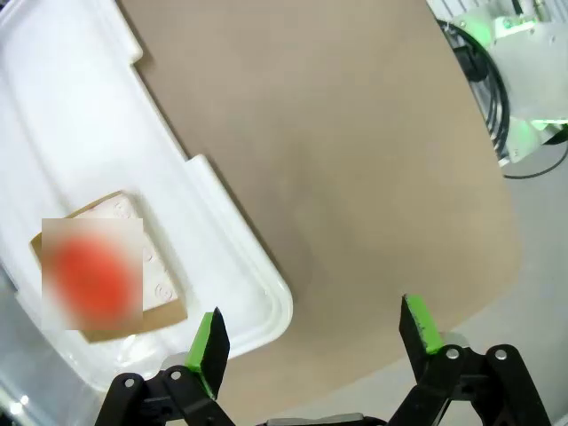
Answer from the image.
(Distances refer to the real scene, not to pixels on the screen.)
1. dist the spot at (24, 111) to the spot at (422, 191)?
16.5 inches
2. Can you tell if the spot at (468, 40) is closer to the camera than the spot at (448, 112)?
no
3. Please verify whether the lens is less than 17 inches from the spot at (173, 123).
yes
4. Which one is deeper in the image, the spot at (405, 85) or the spot at (433, 393)?
the spot at (405, 85)
5. What is the distance between the camera and the spot at (422, 191)?
11.2 inches
6. Could you estimate how far the spot at (24, 111) is from the camera?
9.8 inches
